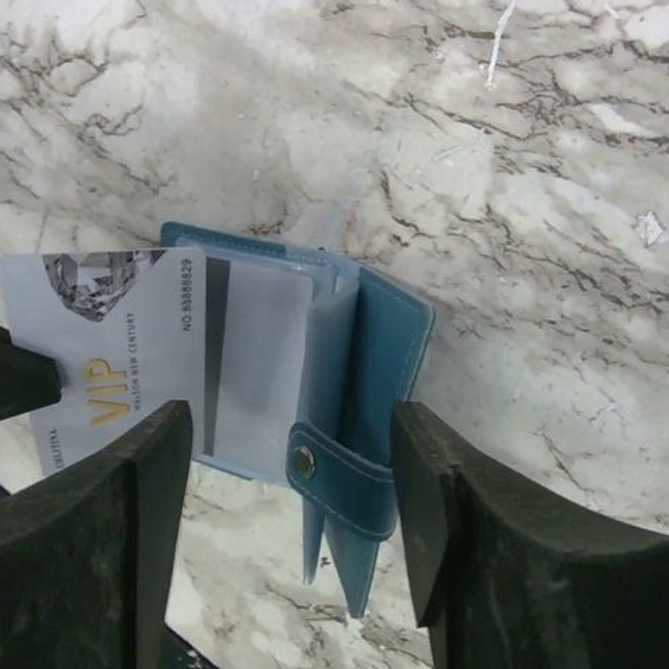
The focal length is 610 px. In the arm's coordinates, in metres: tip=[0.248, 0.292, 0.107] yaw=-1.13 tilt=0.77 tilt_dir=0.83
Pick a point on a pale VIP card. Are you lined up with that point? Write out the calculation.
Pale VIP card: pixel (105, 310)
Going straight down, the gripper lands at: (356, 366)
Gap right in the image ≈ -0.058 m
Gap up in the image ≈ 0.023 m
Image right, in the arm's axes = (cos(yaw), sin(yaw)) = (cos(-1.13), sin(-1.13)) = (0.427, -0.904)
Image up, in the arm's axes = (-sin(yaw), cos(yaw)) = (0.904, 0.427)
Move = gap right * image right + gap up * image up = -0.058 * (0.427, -0.904) + 0.023 * (0.904, 0.427) = (-0.004, 0.062) m
New position = tip + move = (0.248, 0.292) + (-0.004, 0.062) = (0.244, 0.354) m
Distance to move = sqrt((-0.004)^2 + 0.062^2) = 0.062 m
Lined up (within 0.02 m)? 0.062 >= 0.02, so no
